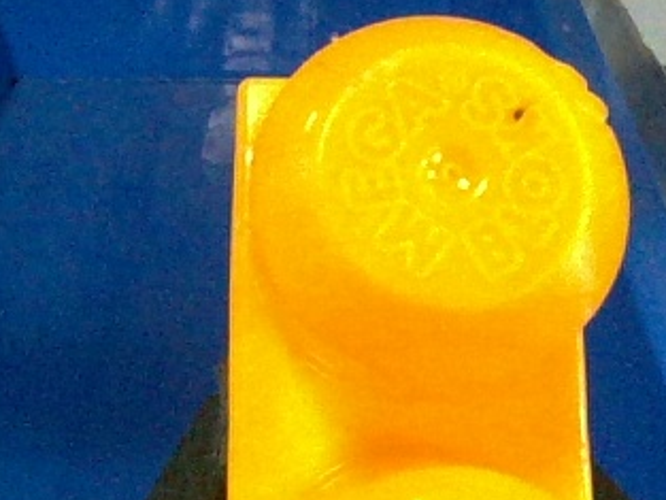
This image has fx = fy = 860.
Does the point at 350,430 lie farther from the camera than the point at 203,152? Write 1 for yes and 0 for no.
0
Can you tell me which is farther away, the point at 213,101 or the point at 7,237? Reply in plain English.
Probably the point at 213,101.
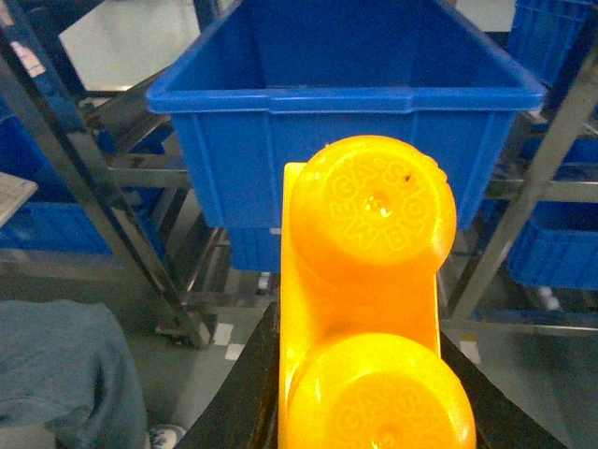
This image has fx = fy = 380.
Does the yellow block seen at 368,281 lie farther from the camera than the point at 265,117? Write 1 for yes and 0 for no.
0
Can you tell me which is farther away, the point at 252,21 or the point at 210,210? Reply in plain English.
Probably the point at 252,21.
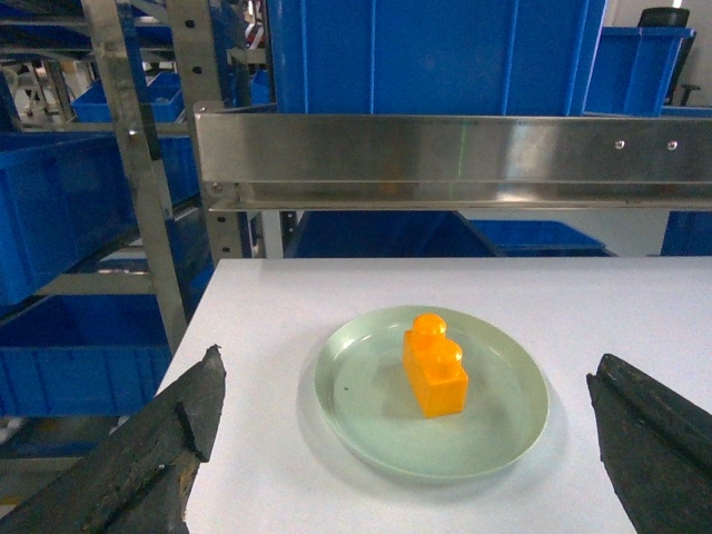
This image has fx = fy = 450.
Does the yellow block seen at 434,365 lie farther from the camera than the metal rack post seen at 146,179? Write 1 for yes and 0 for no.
0
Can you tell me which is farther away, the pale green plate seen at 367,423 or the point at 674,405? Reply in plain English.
Probably the pale green plate seen at 367,423.
